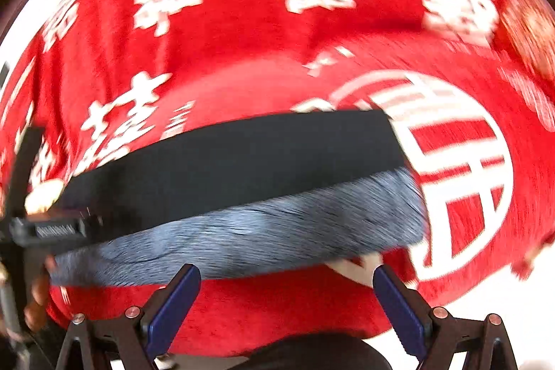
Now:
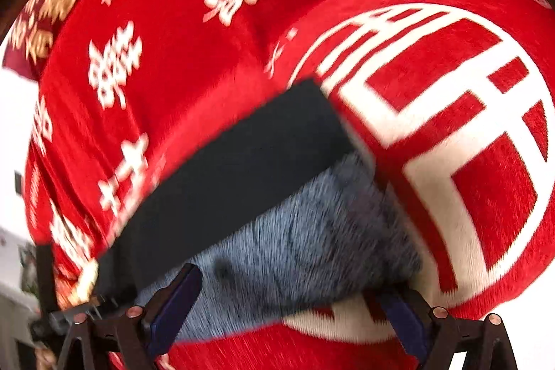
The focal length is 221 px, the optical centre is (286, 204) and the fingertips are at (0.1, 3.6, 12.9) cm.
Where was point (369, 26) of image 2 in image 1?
[419, 89]
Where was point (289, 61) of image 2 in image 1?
[339, 75]
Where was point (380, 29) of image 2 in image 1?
[426, 95]
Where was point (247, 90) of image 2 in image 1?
[292, 79]
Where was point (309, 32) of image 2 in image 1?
[362, 61]
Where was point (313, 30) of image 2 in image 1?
[367, 60]
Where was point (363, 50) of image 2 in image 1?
[411, 104]
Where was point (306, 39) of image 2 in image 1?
[359, 65]
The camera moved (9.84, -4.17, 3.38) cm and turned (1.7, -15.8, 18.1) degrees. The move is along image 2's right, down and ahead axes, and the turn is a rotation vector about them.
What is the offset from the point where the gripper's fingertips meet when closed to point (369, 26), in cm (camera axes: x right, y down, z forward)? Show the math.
Match in image 1: (419, 89)
Lens distortion: too large to triangulate
Estimated depth ≈ 12.6 cm
Right of the camera ≈ 6.8 cm
Down from the camera ≈ -14.3 cm
Offset = (right, down, depth) − fingertips = (6.8, -14.3, 12.6) − (0.1, 3.6, 12.9) = (6.7, -17.9, -0.3) cm
Would the fingertips close on that exact spot? no
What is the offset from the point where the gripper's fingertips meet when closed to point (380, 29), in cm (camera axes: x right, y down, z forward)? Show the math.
Match in image 1: (426, 95)
Lens distortion: too large to triangulate
Estimated depth ≈ 11.9 cm
Right of the camera ≈ 7.3 cm
Down from the camera ≈ -13.5 cm
Offset = (right, down, depth) − fingertips = (7.3, -13.5, 11.9) − (0.1, 3.6, 12.9) = (7.2, -17.1, -1.0) cm
Would the fingertips close on that exact spot? no
